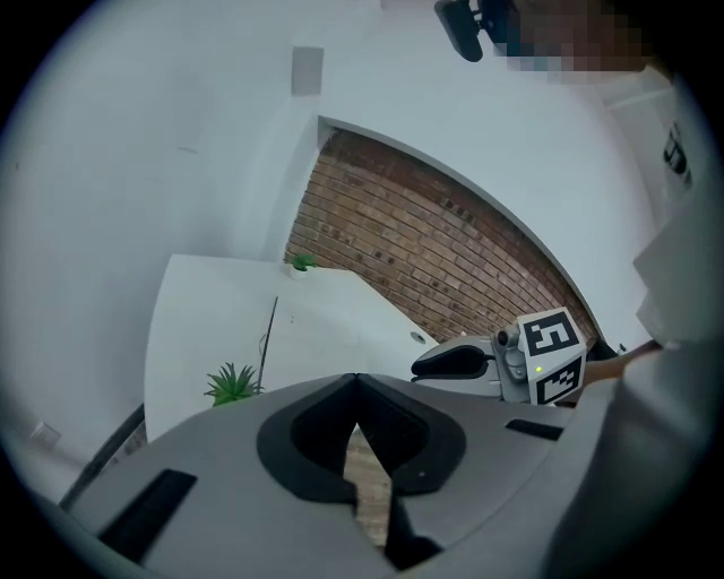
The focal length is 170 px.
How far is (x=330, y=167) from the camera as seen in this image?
778 mm

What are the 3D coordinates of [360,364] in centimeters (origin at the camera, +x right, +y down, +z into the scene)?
(-0.2, 16.7, 36.1)

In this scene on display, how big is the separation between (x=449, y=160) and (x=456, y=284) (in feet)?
2.149

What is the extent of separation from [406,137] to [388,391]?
2.890ft

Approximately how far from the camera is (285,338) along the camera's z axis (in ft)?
1.075

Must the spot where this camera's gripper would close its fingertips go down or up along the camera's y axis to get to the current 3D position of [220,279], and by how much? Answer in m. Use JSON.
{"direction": "up", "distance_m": 0.080}

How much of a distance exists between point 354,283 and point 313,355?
20.32 inches

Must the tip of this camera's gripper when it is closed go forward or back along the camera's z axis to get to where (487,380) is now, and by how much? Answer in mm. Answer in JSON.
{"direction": "forward", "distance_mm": 37}

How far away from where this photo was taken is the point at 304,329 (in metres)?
0.372

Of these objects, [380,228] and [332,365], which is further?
[380,228]

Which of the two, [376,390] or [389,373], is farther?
[389,373]

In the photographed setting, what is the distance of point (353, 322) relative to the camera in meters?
0.514

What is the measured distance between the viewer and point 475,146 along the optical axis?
1.791 feet

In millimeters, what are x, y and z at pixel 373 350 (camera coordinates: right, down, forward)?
(35, 164, 448)

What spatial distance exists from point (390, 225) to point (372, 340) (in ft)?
2.051

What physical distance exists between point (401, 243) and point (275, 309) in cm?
71.4

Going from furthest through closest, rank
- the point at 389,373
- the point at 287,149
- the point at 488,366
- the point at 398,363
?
the point at 287,149, the point at 398,363, the point at 389,373, the point at 488,366

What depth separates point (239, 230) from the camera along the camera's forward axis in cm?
70.1

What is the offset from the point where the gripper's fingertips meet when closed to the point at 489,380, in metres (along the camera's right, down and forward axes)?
(0.130, 0.045, 0.036)

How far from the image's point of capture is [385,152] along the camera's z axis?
72.6 centimetres

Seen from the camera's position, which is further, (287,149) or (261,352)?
(287,149)

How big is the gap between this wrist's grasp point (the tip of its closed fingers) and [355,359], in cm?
28.1

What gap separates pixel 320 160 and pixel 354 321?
84.7 cm

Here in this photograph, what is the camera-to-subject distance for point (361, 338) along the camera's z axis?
0.467 m

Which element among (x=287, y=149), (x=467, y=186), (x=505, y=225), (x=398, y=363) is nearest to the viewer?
(x=398, y=363)

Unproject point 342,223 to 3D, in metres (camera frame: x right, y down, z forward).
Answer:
(-0.100, -0.355, 0.873)

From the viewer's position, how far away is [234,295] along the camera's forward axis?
370mm
